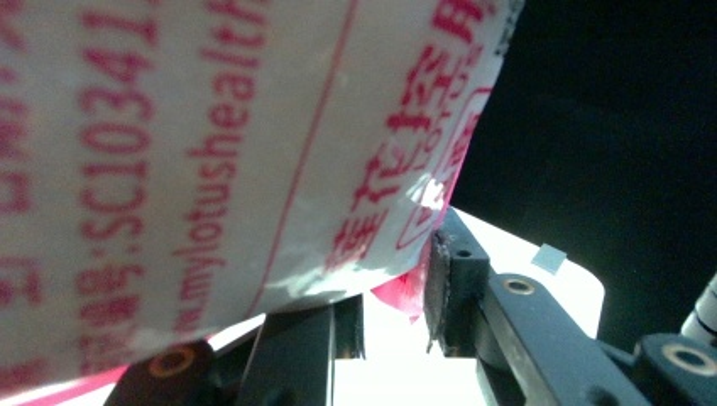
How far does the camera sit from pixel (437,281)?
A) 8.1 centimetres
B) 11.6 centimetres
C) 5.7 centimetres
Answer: A
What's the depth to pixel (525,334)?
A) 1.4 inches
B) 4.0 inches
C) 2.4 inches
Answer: C
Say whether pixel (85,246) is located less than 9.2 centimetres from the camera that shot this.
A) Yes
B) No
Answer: A
